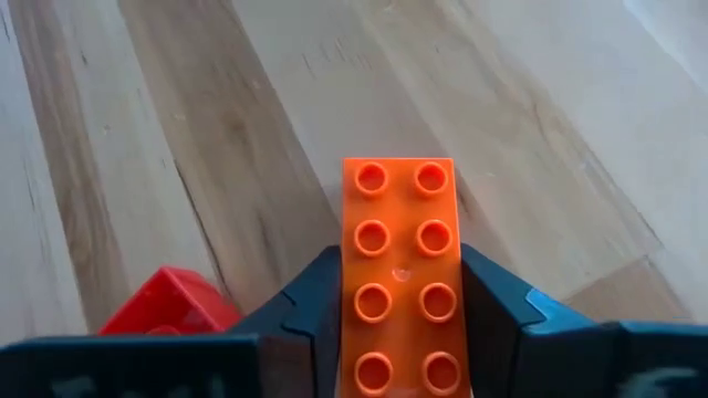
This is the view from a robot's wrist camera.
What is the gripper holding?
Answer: An orange toy brick
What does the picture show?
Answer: A dark gripper holds an orange studded toy brick above a wood-plank surface, with a red block partly visible at the lower left.
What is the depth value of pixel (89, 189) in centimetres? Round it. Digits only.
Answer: 13
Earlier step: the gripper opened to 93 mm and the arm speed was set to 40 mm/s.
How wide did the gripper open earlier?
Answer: 93 mm
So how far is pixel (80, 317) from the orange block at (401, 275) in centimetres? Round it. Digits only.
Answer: 11
